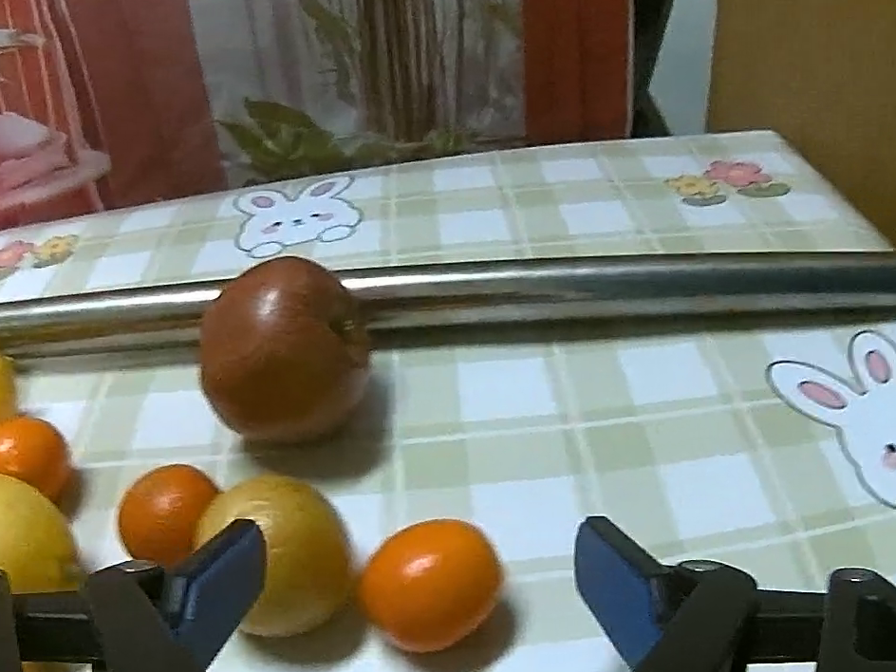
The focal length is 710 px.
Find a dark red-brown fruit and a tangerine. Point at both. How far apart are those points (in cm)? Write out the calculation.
Dark red-brown fruit: pixel (281, 337), depth: about 22.4 cm
Tangerine: pixel (429, 586), depth: about 17.7 cm
Gap across the image: about 8.1 cm
Depth gap = 22.4 - 17.7 = 4.7 cm
Total distance = sqrt(gap across the image^2 + depth gap^2) = sqrt(8.1^2 + 4.7^2) = 9.4 cm
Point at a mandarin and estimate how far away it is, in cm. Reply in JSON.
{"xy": [23, 448], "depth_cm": 22.7}
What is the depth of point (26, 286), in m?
0.369
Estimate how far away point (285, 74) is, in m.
0.576
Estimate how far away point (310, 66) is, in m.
0.574
